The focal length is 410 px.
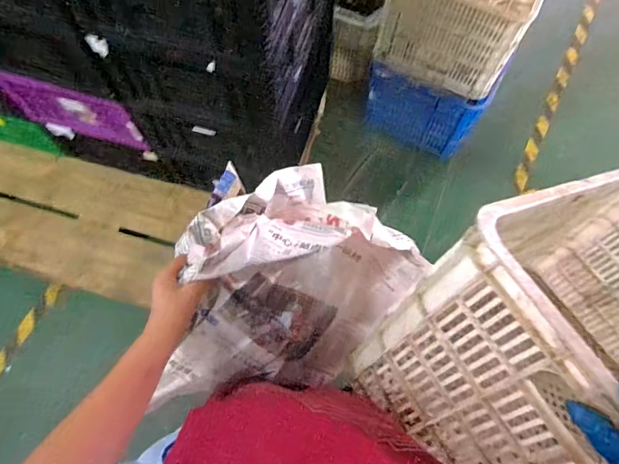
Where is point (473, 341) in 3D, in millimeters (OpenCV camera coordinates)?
(166, 112, 421)

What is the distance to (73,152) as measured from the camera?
1.425 m

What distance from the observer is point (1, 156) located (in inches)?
58.91

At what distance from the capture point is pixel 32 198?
1556 millimetres

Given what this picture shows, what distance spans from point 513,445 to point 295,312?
0.294 meters

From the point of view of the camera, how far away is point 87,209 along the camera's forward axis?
1.450m

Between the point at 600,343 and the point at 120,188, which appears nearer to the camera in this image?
the point at 600,343

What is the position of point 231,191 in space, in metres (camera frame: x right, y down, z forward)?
(-0.099, -0.052, 0.531)

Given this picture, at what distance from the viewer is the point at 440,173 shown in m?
1.633

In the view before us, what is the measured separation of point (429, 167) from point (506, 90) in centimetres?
126.5

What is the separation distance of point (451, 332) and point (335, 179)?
136.1 cm

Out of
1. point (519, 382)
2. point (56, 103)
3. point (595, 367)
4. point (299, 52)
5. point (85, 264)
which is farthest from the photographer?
point (85, 264)

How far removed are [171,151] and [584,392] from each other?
1.200 metres

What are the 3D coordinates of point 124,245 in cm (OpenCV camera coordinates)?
(-66.6, 5.1, 149.6)

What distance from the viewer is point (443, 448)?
0.469 metres

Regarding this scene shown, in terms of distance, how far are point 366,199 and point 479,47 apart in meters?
0.696

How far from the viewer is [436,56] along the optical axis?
1.356 meters

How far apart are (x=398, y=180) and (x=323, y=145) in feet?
1.227

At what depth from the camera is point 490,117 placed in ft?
8.625

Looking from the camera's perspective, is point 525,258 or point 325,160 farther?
point 325,160

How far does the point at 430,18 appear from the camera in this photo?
4.178 ft

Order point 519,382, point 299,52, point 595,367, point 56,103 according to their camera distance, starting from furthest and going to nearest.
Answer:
1. point 56,103
2. point 299,52
3. point 519,382
4. point 595,367

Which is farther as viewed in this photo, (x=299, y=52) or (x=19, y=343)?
(x=19, y=343)
